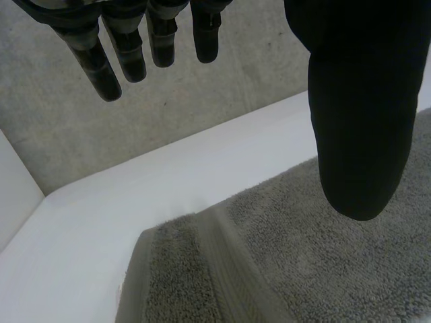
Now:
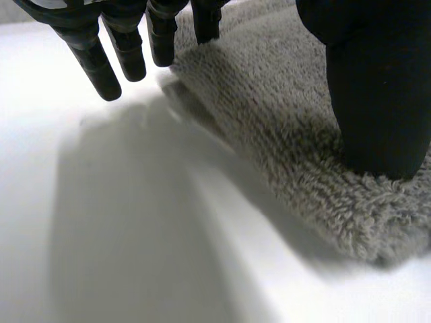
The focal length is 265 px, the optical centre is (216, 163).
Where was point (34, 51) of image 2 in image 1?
[212, 171]
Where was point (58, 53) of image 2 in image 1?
[231, 169]
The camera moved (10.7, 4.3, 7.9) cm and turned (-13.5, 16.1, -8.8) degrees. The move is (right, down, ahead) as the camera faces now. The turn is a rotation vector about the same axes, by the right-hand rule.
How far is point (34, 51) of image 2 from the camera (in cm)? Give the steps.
Match in image 1: (212, 171)
Lens distortion: small
With the camera's turn undone = (212, 171) rotated by (13.5, -16.1, 8.8) degrees = (138, 100)
Disparity in x = 138 - 34 = 104 px
Pixels from centre = 138 - 216 = -78 px
Depth = (focal length · move right - pixels from centre · move ahead) / disparity = (265 · 10.7 - (-78) · 7.9) / 104 = (2835.5 - (-616.2)) / 104 = 3451.7 / 104 = 33.2 cm
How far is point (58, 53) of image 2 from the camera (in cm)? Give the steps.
Match in image 1: (231, 169)
Lens distortion: small
With the camera's turn undone = (231, 169) rotated by (13.5, -16.1, 8.8) degrees = (159, 101)
Disparity in x = 159 - 58 = 101 px
Pixels from centre = 159 - 216 = -57 px
Depth = (focal length · move right - pixels from centre · move ahead) / disparity = (265 · 10.7 - (-57) · 7.9) / 101 = (2835.5 - (-450.3)) / 101 = 3285.8 / 101 = 32.5 cm
